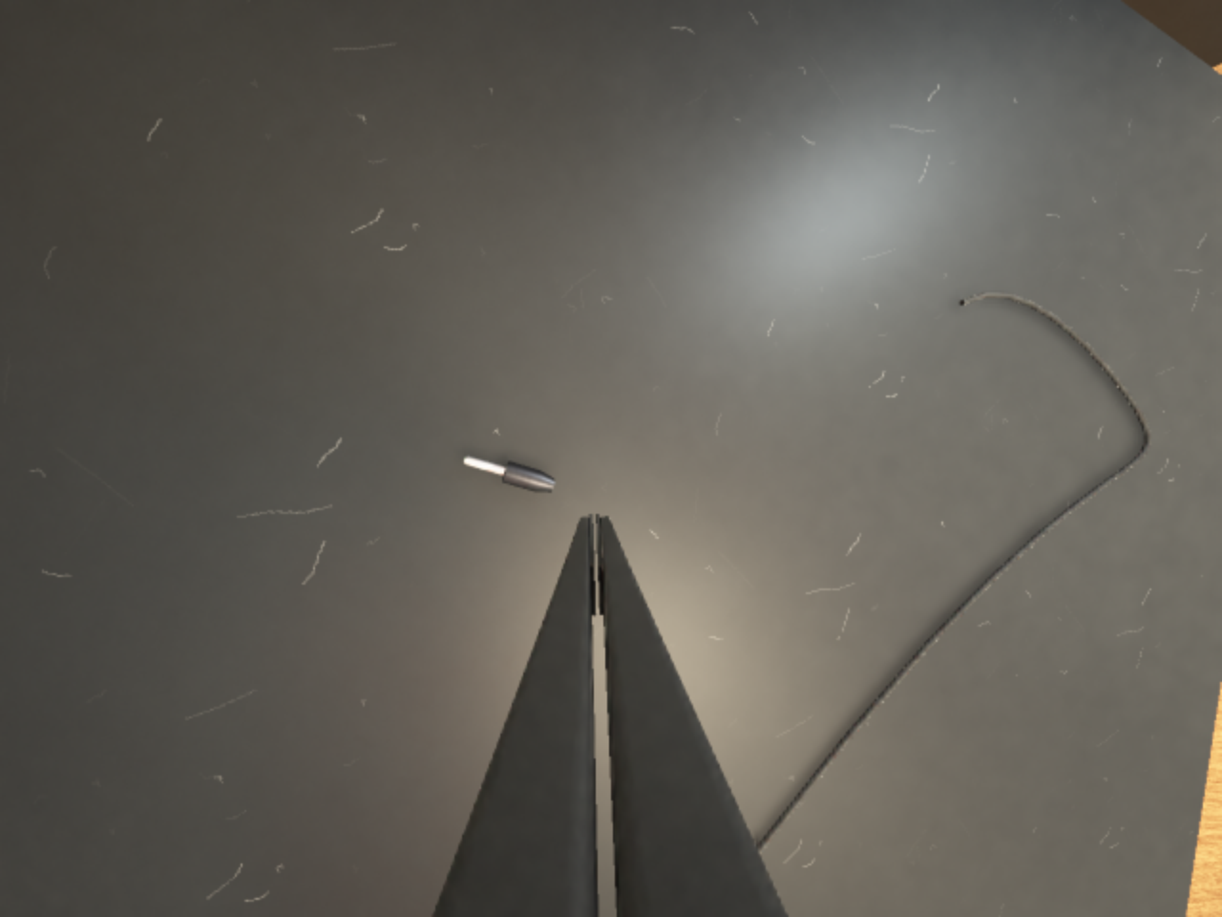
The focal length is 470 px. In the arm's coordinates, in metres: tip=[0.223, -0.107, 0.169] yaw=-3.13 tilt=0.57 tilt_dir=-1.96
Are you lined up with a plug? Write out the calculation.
Plug: pixel (516, 474)
Where the gripper would land: (541, 497)
Gap right in the picture: about -0.012 m
Gap up in the picture: about 0.012 m
Picture right, in the arm's axes = (cos(yaw), sin(yaw)) = (cos(-3.13), sin(-3.13)) = (-1.000, -0.012)
Picture up, in the arm's axes = (-sin(yaw), cos(yaw)) = (0.012, -1.000)
Move = gap right * picture right + gap up * picture up = -0.012 * (-1.000, -0.012) + 0.012 * (0.012, -1.000) = (0.012, -0.012) m
New position = tip + move = (0.223, -0.107) + (0.012, -0.012) = (0.235, -0.119) m
Distance to move = sqrt(0.012^2 + (-0.012)^2) = 0.017 m
Lined up (within 0.02 m)? 0.017 < 0.02, so yes
